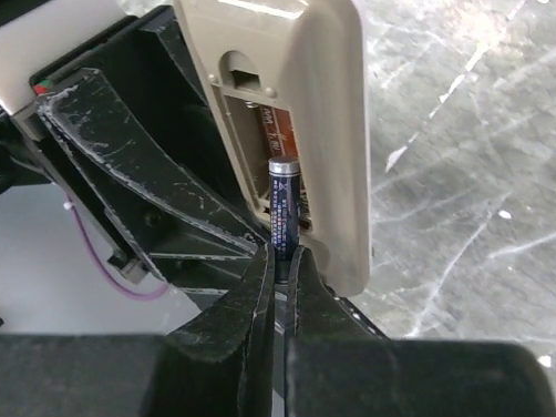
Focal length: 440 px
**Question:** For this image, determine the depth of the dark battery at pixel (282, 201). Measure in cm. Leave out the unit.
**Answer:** 13.3

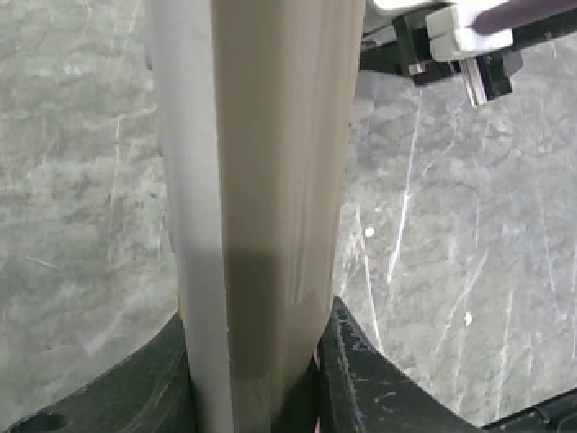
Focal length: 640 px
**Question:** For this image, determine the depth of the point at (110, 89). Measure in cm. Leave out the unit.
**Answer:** 27.8

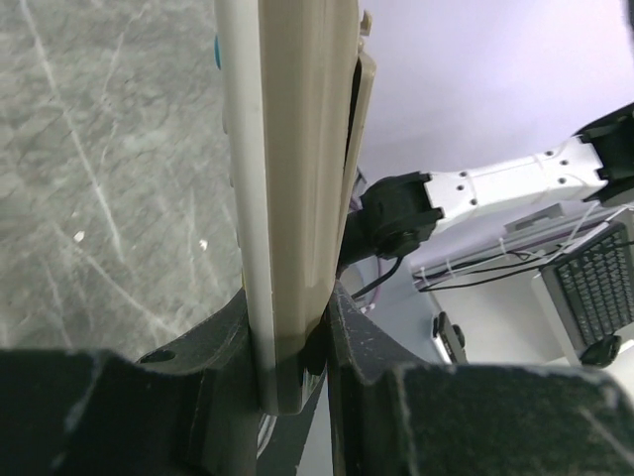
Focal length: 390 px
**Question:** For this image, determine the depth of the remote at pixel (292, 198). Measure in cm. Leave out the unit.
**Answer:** 6.9

